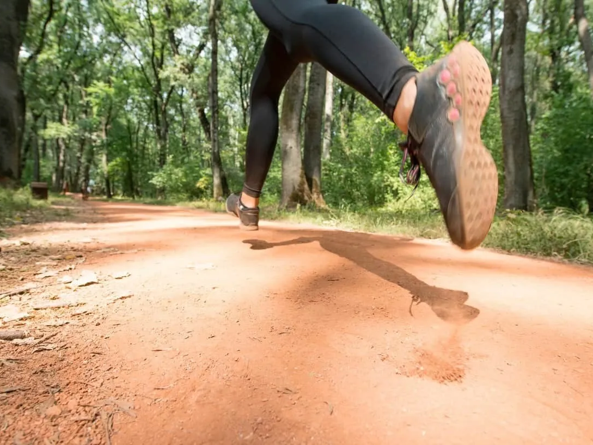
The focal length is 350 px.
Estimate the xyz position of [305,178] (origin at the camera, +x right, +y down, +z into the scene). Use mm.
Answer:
(171, -837, 6537)

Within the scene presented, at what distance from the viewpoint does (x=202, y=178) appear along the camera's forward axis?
14193 mm

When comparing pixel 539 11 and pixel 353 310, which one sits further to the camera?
pixel 539 11

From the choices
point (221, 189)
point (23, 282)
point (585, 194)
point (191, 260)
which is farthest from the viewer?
point (221, 189)

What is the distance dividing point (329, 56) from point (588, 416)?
1.14m

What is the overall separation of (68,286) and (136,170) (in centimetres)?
2596

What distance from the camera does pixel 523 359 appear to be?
0.86m

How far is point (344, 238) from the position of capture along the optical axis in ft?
9.45

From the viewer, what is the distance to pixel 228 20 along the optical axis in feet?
58.7

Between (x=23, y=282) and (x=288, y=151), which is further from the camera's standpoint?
(x=288, y=151)

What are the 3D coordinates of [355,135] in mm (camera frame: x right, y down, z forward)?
(1514, -2212, 8730)

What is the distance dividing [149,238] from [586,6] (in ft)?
65.1

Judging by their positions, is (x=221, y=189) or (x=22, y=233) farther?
(x=221, y=189)

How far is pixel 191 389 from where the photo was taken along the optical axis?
0.71 m

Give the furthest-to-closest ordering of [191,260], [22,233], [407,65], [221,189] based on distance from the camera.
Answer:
[221,189]
[22,233]
[191,260]
[407,65]

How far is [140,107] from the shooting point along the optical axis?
25.9 meters

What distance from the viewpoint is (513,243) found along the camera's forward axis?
2.86m

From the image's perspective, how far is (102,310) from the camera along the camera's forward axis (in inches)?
44.1

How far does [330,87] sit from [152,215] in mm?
10426

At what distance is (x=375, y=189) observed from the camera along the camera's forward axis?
25.6 ft

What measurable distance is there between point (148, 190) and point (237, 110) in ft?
34.5

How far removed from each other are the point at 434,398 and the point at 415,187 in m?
0.72

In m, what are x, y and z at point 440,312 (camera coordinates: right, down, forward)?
(0.49, 0.31, 1.17)
